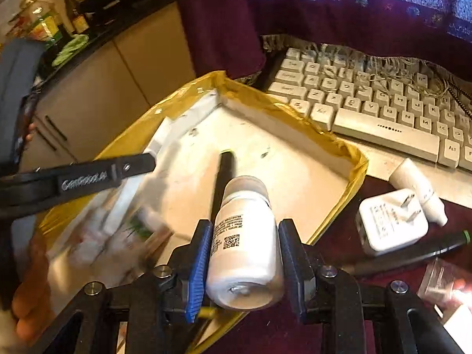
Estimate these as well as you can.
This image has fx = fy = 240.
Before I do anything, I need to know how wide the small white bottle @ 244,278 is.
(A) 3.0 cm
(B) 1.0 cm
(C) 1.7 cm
A
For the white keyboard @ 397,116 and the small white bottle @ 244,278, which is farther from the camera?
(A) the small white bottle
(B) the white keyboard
B
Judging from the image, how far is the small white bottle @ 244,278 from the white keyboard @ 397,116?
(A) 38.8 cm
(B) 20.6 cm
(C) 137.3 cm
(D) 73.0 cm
B
